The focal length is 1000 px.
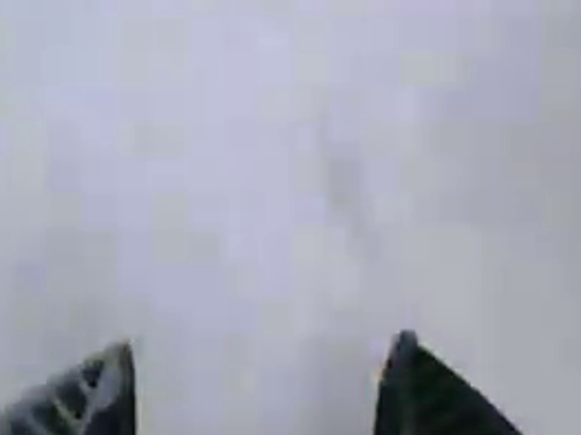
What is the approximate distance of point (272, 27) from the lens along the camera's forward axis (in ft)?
0.60

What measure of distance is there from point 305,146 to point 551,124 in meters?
0.04

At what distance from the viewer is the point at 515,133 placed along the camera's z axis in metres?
0.15

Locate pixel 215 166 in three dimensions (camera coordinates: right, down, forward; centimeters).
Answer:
(-1.3, -0.9, 17.5)

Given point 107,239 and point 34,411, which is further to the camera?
point 107,239

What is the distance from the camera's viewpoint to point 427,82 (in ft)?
0.54

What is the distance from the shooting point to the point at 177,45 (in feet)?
0.62

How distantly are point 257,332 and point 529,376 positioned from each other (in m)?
0.04

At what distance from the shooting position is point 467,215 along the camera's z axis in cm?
15.3

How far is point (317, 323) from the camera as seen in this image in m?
0.16

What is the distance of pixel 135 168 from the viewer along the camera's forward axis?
182mm

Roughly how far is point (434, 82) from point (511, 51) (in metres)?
0.01

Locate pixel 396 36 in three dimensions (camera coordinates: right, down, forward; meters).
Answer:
(0.018, -0.031, 0.171)

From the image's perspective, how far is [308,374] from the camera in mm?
154

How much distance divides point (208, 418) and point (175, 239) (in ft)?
0.10

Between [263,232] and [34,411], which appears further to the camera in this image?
[263,232]

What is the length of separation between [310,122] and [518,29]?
0.04 m

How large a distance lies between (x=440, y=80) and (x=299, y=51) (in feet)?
0.09

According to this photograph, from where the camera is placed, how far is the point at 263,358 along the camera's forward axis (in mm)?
158

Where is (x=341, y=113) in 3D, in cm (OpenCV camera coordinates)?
(0.9, -1.8, 17.0)
